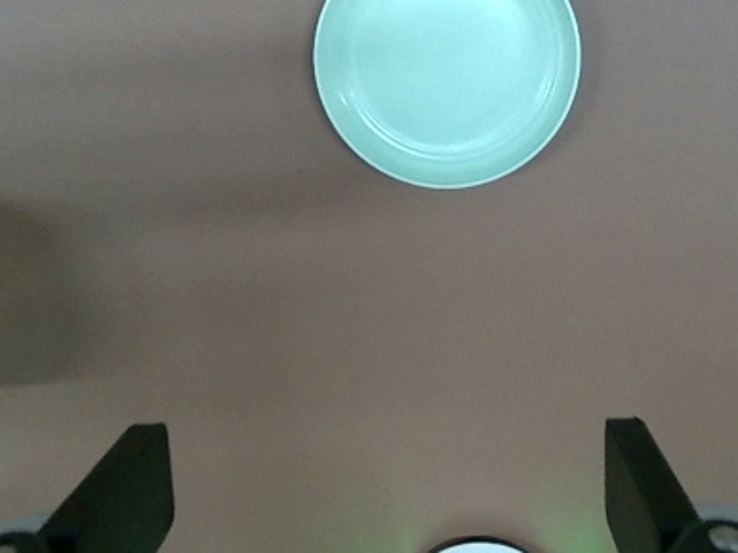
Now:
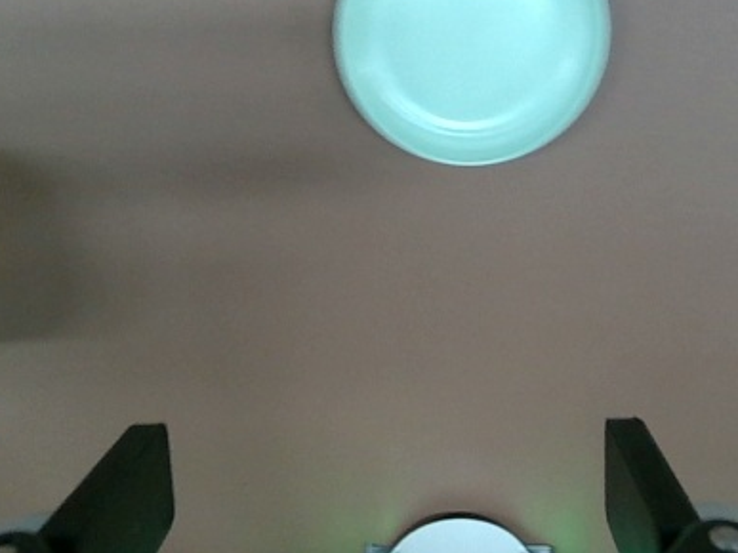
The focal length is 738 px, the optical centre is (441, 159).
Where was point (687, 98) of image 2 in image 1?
[670, 106]
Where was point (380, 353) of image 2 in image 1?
[383, 379]
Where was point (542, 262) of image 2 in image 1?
[538, 278]
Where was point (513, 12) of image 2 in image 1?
[488, 33]
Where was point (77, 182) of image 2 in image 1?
[76, 226]
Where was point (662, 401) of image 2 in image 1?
[672, 413]
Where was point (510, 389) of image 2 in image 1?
[516, 409]
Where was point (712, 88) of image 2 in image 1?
[695, 94]
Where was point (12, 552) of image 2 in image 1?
on the gripper
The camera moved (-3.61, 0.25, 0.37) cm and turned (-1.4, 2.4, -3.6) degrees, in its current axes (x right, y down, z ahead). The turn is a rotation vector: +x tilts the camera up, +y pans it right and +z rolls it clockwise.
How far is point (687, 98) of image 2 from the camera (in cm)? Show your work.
In image 1: (670, 106)
Lens distortion: small
Corrected for the turn = (670, 106) rotated by (1.4, -2.4, 3.6) degrees = (640, 102)
Disparity in x = 640 - 687 = -47 px
Pixels from centre = 640 - 441 = 199 px
Depth = (focal length * move right - pixels from centre * move ahead) / disparity = (738 * (-3.61) - 199 * 0.37) / (-47) = (-2664.18 - 73.63) / (-47) = -2737.81 / (-47) = 58.3 cm
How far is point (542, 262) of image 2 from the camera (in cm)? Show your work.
In image 1: (538, 278)
Lens distortion: small
Corrected for the turn = (538, 278) rotated by (1.4, -2.4, 3.6) degrees = (499, 264)
Disparity in x = 499 - 542 = -43 px
Pixels from centre = 499 - 441 = 58 px
Depth = (focal length * move right - pixels from centre * move ahead) / disparity = (738 * (-3.61) - 58 * 0.37) / (-43) = (-2664.18 - 21.46) / (-43) = -2685.64 / (-43) = 62.5 cm
